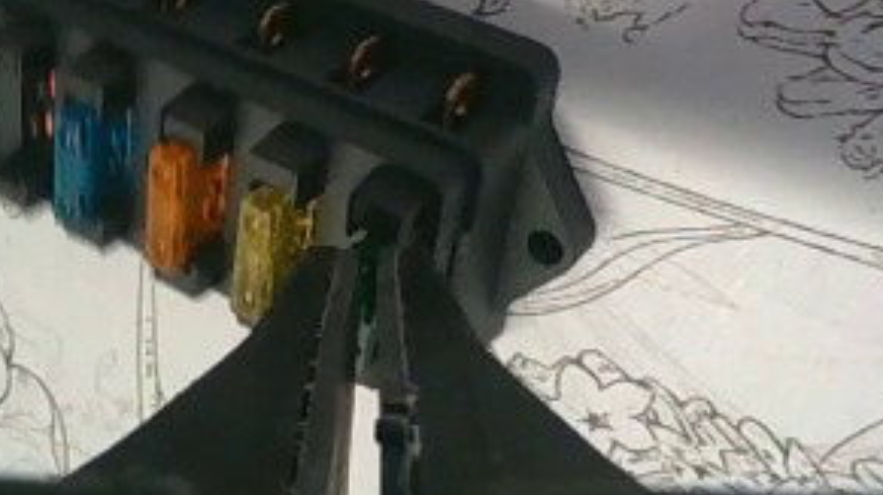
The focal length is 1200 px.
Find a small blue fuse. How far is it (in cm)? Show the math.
Location: (98, 89)
Endpoints: (57, 142), (136, 145)
Apparent span = sqrt((136 - 57)^2 + (145 - 142)^2) = 79 px
Real span ≈ 1.2 cm
Depth = focal length * real span / apparent span = 1200 * 1.2 / 79 = 18.2 cm
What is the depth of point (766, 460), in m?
0.172
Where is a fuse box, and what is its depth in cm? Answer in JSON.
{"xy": [210, 104], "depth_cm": 16.5}
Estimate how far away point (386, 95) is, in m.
0.161
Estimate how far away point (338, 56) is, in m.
0.166
